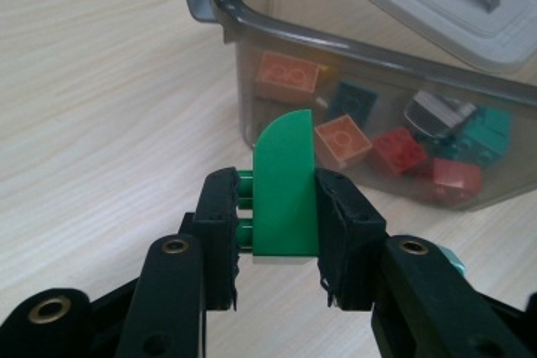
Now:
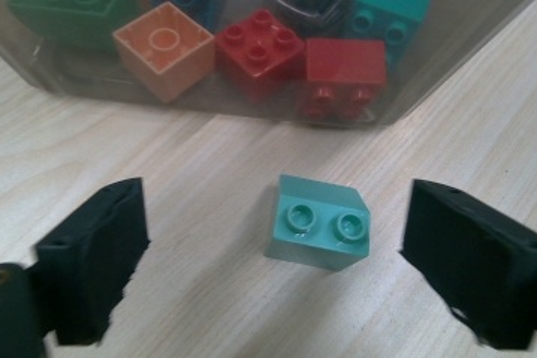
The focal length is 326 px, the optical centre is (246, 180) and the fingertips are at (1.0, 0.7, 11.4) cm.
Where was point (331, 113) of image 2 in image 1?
[438, 200]
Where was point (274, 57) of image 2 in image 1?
[409, 162]
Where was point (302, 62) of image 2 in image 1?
[428, 169]
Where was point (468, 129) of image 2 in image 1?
[523, 221]
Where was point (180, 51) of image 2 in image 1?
[351, 149]
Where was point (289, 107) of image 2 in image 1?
[408, 189]
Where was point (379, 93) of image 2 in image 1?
[472, 195]
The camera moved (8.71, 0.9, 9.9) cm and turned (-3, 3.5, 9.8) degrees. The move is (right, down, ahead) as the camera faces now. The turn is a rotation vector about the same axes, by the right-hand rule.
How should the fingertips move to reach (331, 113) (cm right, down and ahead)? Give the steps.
Same point in image 1: (438, 200)
Lens distortion: small
Corrected for the turn = (438, 200) rotated by (3, -3.5, -9.8) degrees = (411, 152)
Parallax in x = 411 - 331 = 80 px
Pixels from centre = 411 - 246 = 165 px
Depth = (focal length * move right - pixels from centre * move ahead) / parallax = (326 * 8.71 - 165 * 9.9) / 80 = (2839.46 - 1633.5) / 80 = 1205.96 / 80 = 15.1 cm
Right of the camera = (x - centre x) * depth / focal length = (331 - 246) * 15.1 / 326 = 3.9 cm
Down from the camera = (y - centre y) * depth / focal length = (113 - 180) * 15.1 / 326 = -3.1 cm
From the fingertips = (right, down, depth) - fingertips = (3.9, -3.1, 15.1) - (1.0, 0.7, 11.4) = (2.9, -3.8, 3.7) cm
Would the fingertips close on that exact spot? no
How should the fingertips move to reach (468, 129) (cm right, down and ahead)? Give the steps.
Same point in image 1: (523, 221)
Lens distortion: small
Corrected for the turn = (523, 221) rotated by (3, -3.5, -9.8) degrees = (491, 159)
Parallax in y = 159 - 129 = 30 px
Pixels from centre = 159 - 180 = -21 px
Depth = (focal length * move down - pixels from centre * move ahead) / parallax = (326 * 0.9 - (-21) * 9.9) / 30 = (293.4 - (-207.9)) / 30 = 501.3 / 30 = 16.7 cm
Right of the camera = (x - centre x) * depth / focal length = (468 - 246) * 16.7 / 326 = 11.4 cm
Down from the camera = (y - centre y) * depth / focal length = (129 - 180) * 16.7 / 326 = -2.6 cm
From the fingertips = (right, down, depth) - fingertips = (11.4, -2.6, 16.7) - (1.0, 0.7, 11.4) = (10.4, -3.3, 5.3) cm
Would the fingertips close on that exact spot? no
